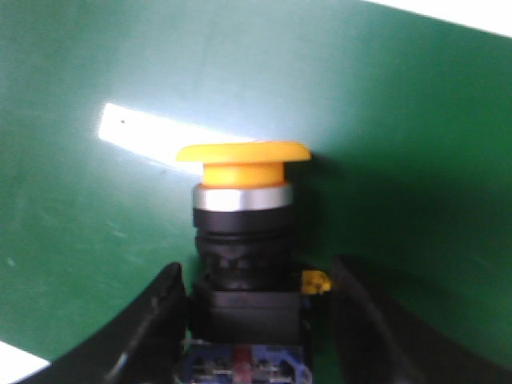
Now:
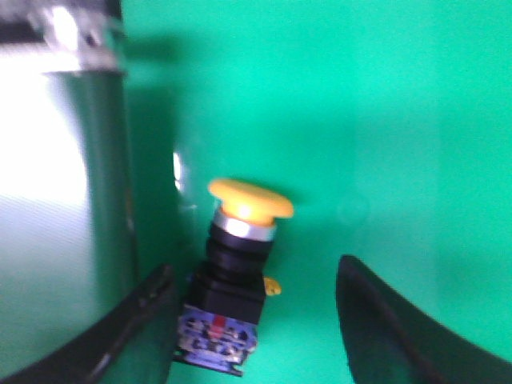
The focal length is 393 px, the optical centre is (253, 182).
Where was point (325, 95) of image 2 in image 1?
out of view
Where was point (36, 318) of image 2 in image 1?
out of view
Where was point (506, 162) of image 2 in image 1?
out of view
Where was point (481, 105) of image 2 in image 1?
out of view
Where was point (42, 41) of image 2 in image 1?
out of view
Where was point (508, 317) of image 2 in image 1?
out of view
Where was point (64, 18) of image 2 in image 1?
out of view
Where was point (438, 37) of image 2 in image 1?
out of view
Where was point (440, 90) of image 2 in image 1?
out of view
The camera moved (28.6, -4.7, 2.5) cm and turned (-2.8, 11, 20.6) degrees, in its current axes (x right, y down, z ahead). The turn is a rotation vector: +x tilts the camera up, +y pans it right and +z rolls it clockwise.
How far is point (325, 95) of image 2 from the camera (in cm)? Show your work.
Match in image 1: out of view, so can't triangulate
Depth ≈ 19.4 cm
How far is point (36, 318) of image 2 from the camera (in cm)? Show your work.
Match in image 1: out of view, so can't triangulate
Depth ≈ 12.7 cm
